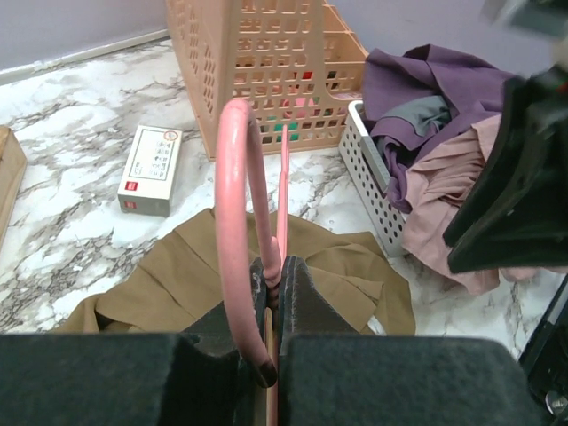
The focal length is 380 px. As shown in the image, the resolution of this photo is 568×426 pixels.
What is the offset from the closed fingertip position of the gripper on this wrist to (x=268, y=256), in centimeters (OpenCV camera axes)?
(-0.3, -0.8, -3.5)

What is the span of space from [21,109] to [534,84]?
575mm

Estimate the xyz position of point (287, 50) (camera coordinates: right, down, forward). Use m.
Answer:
(0.005, -0.177, 0.420)

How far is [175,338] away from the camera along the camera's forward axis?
0.112 feet

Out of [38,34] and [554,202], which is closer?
[554,202]

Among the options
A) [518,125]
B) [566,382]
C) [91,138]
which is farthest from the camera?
[91,138]

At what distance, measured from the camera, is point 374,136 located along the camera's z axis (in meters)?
0.488

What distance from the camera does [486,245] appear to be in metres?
0.240

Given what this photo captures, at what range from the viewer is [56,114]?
521 mm

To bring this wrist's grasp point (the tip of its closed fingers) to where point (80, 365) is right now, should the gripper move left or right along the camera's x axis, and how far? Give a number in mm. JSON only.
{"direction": "left", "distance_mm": 16}

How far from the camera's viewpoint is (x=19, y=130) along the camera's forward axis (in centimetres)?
49.2

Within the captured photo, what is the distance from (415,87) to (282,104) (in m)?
0.194

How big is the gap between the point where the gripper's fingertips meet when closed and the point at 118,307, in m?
0.240

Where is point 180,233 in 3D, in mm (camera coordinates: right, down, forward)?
(-100, 20, 376)

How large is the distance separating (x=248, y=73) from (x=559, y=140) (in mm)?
323

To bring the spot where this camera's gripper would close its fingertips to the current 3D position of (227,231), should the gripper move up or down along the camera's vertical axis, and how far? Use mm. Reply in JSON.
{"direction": "up", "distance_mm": 18}

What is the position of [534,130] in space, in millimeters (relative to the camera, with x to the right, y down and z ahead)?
(129, -43, 191)

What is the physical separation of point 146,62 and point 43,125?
19.3 centimetres

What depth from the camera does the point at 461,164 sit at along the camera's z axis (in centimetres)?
42.9

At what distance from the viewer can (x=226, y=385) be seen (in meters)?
0.048

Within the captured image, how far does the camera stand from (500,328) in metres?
0.459

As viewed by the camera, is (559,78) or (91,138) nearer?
(559,78)

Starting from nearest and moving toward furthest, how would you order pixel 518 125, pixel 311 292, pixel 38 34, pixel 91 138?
pixel 311 292 < pixel 518 125 < pixel 91 138 < pixel 38 34

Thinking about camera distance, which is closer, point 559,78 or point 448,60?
point 559,78

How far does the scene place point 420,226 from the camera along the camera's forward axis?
404mm

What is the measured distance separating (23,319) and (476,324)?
49.0 centimetres

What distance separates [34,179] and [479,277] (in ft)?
1.708
